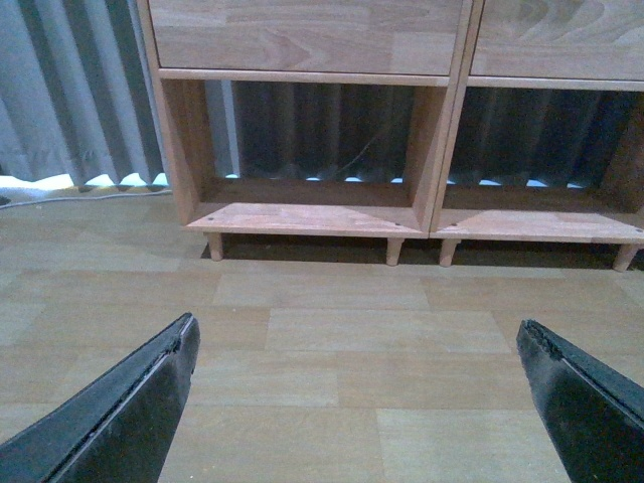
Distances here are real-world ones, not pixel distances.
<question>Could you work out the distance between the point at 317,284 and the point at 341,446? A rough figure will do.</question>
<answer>17 inches</answer>
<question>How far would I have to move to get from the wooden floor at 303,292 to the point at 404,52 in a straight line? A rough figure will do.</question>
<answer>22 inches</answer>
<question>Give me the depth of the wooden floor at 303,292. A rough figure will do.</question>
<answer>38 inches</answer>
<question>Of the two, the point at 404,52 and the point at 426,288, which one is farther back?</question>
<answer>the point at 426,288</answer>
